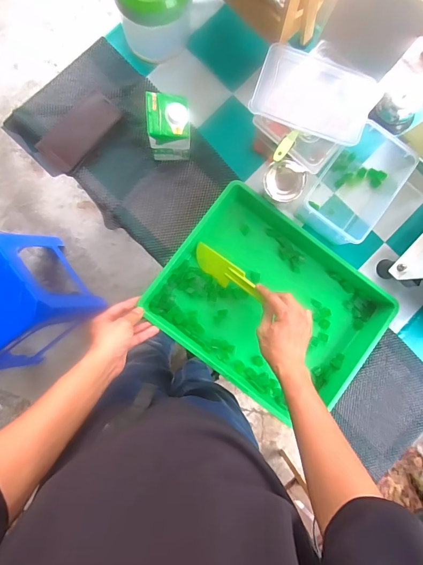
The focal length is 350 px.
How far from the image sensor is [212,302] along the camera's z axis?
2.197 feet

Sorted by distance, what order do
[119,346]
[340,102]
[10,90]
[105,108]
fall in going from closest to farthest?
[119,346] < [340,102] < [105,108] < [10,90]

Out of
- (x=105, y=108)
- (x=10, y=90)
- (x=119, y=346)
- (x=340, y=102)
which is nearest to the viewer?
(x=119, y=346)

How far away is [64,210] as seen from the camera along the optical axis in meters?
1.33

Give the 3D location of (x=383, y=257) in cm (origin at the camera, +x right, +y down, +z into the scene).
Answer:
(34.0, -5.0, 69.8)

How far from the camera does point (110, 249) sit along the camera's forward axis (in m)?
1.33

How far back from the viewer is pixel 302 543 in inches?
15.65

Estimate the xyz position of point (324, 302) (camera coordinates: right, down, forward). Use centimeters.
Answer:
(21.8, 3.8, 68.2)

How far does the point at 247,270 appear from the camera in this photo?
682mm

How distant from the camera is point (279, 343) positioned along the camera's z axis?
545 millimetres

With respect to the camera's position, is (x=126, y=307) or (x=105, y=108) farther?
(x=105, y=108)

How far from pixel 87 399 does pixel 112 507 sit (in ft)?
0.73

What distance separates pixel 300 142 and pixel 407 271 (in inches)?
12.01

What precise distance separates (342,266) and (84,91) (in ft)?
1.94

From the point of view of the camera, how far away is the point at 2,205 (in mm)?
1312

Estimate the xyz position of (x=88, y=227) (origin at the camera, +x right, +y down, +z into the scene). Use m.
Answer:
(-0.470, -0.211, 1.341)

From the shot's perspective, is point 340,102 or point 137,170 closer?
point 340,102

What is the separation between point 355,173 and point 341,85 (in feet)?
0.57

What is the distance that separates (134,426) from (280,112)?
53.8cm

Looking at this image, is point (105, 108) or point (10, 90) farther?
point (10, 90)

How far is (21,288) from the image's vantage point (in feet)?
2.91

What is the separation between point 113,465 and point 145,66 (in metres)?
0.71

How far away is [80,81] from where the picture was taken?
674 mm
